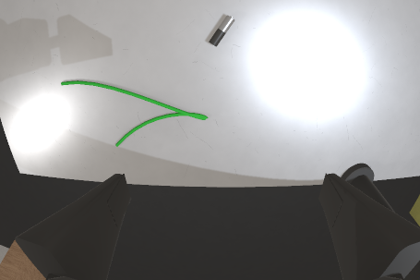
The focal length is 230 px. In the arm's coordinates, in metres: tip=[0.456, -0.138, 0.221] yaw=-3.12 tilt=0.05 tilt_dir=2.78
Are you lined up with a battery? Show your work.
Battery: pixel (222, 30)
Where the gripper would land: (216, 75)
Offset right in the picture ~ 0.009 m
Offset up in the picture ~ 0.071 m
Picture right, in the arm's axes = (cos(yaw), sin(yaw)) = (cos(-3.12), sin(-3.12)) = (-1.000, -0.022)
Picture up, in the arm's axes = (-sin(yaw), cos(yaw)) = (0.022, -1.000)
Move = offset right * picture right + offset up * picture up = 0.009 * (-1.000, -0.022) + 0.071 * (0.022, -1.000) = (-0.007, -0.071) m
Target = tip + move = (0.456, -0.138) + (-0.007, -0.071) = (0.449, -0.209) m
Distance to move = sqrt((-0.007)**2 + (-0.071)**2) = 0.071 m
Lined up (within 0.02 m)? 0.071 >= 0.02, so no
